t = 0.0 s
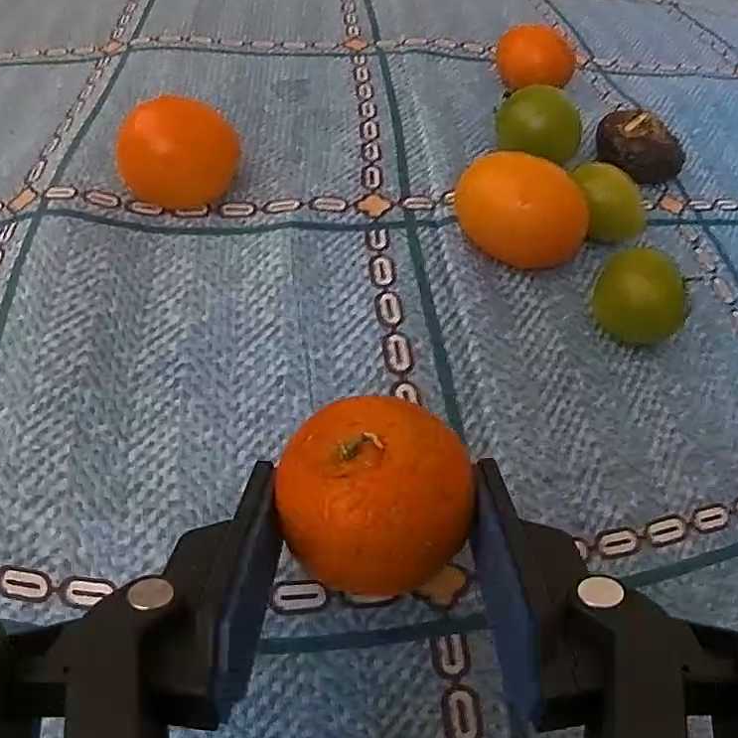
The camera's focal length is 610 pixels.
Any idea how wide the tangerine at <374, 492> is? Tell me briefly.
3.5 centimeters
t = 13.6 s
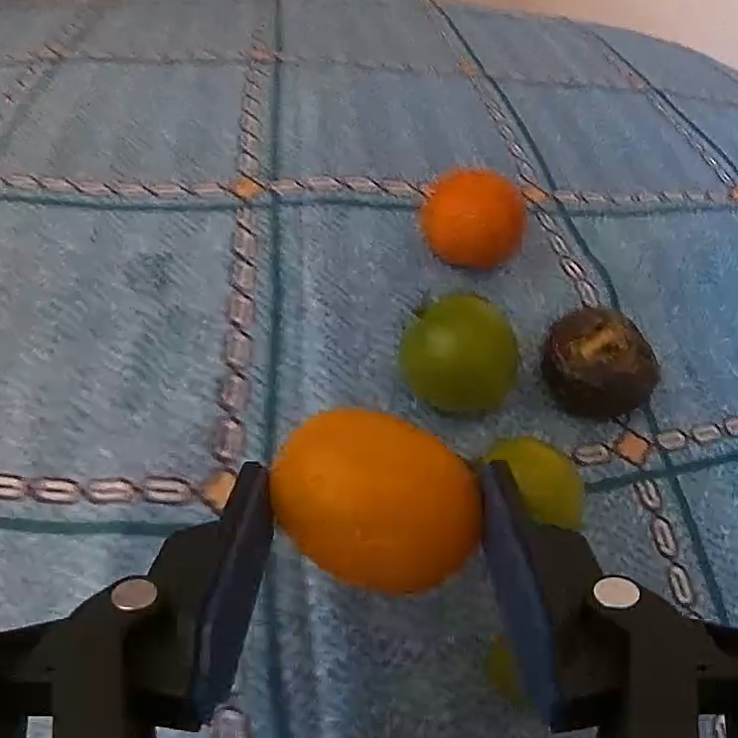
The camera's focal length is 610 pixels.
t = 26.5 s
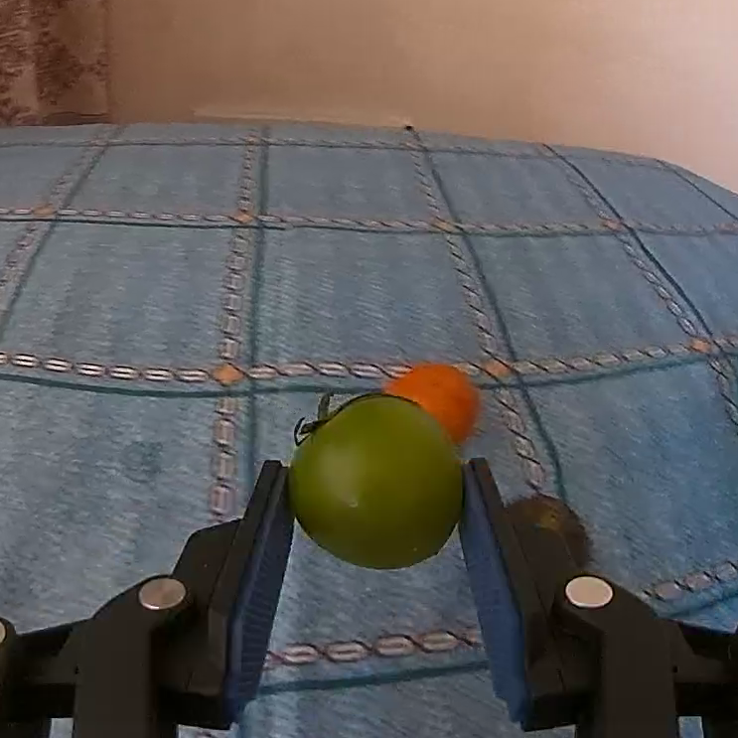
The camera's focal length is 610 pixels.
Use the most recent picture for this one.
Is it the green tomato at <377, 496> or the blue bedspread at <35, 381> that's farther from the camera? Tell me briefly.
The farther one is the blue bedspread.
